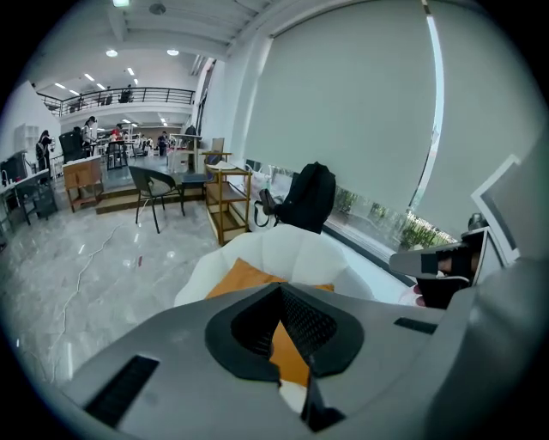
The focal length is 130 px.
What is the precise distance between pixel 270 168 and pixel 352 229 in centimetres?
103.7

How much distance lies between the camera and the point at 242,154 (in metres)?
1.51

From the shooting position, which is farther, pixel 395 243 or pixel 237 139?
pixel 237 139

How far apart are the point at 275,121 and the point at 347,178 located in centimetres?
86.8

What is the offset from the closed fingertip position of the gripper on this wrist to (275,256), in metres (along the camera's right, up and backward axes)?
(-0.021, -0.144, -0.572)

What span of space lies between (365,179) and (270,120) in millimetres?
1035

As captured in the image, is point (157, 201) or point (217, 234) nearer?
point (217, 234)

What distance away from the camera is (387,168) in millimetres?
559

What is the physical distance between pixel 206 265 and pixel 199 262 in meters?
0.05

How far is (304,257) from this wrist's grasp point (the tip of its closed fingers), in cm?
54.0

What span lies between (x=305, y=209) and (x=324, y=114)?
68.6 centimetres

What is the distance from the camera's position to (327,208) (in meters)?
0.79

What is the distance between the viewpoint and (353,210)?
1.14 m

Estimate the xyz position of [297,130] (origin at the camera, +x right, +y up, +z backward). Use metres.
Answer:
(0.152, 0.717, -0.916)

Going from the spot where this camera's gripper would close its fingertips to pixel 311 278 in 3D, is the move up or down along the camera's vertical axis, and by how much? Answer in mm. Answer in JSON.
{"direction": "down", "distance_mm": 219}

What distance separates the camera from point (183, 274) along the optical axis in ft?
2.54

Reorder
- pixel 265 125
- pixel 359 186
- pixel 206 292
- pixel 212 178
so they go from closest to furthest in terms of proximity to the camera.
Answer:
pixel 206 292 → pixel 359 186 → pixel 265 125 → pixel 212 178

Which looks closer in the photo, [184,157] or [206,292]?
[206,292]

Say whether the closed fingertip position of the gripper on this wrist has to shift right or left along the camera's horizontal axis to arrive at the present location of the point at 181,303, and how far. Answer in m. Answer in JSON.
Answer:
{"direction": "left", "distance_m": 0.438}

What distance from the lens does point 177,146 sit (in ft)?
5.96

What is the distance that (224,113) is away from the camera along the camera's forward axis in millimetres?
1447

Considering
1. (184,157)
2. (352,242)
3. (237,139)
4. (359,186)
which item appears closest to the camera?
(359,186)

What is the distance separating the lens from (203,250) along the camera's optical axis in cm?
103.0

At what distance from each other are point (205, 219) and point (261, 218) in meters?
0.86

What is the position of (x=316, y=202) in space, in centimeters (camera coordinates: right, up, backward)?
(24.1, 11.0, -80.5)

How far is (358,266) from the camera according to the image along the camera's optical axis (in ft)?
2.25

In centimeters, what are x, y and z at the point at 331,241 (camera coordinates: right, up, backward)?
(26.0, -10.9, -60.4)
